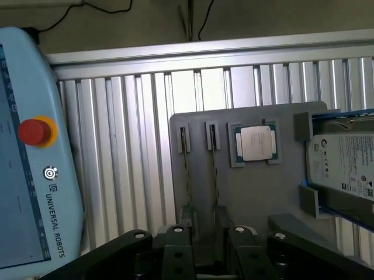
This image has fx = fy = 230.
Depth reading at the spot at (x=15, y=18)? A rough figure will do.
About 112 cm
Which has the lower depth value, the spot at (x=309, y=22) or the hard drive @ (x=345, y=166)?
The hard drive @ (x=345, y=166)
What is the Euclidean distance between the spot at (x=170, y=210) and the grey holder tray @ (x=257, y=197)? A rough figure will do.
About 12 cm
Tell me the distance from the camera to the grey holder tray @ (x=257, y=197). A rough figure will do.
About 30 cm
